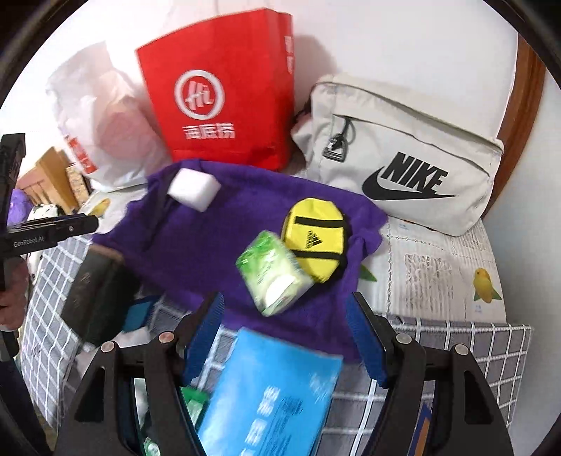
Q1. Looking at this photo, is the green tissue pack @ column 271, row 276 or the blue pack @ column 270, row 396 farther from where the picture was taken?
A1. The green tissue pack

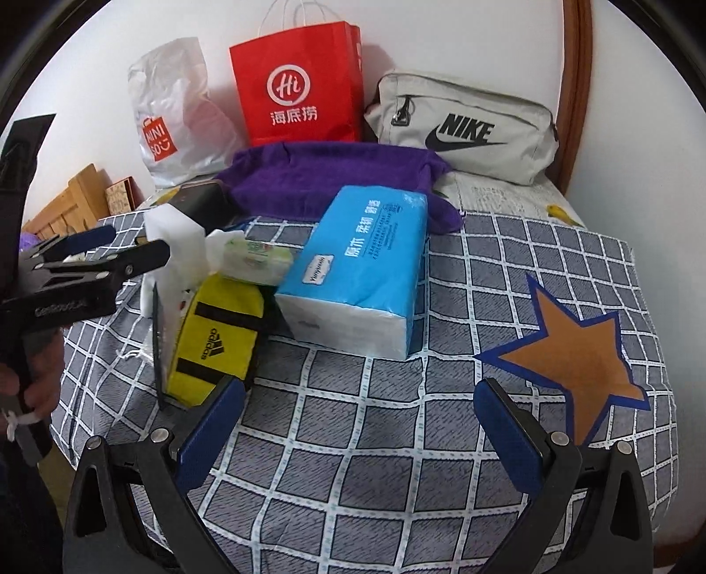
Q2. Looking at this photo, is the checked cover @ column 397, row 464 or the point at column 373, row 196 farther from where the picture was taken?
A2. The point at column 373, row 196

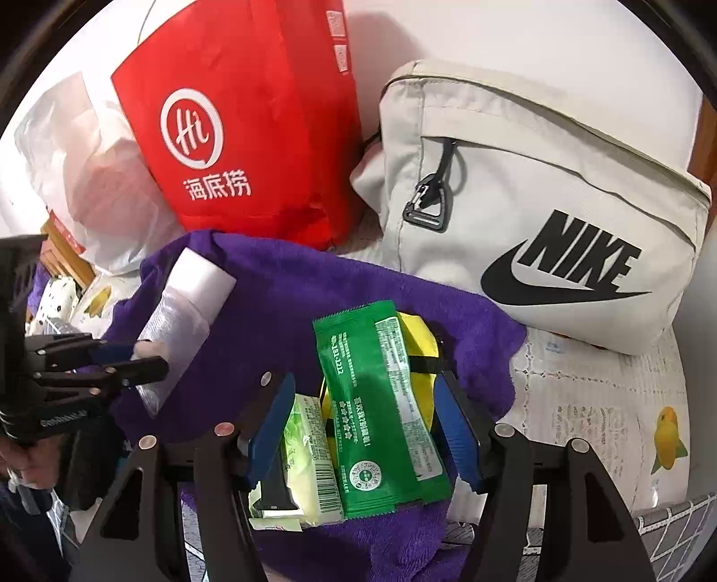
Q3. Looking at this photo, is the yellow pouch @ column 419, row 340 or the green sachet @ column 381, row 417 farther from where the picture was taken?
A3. The yellow pouch

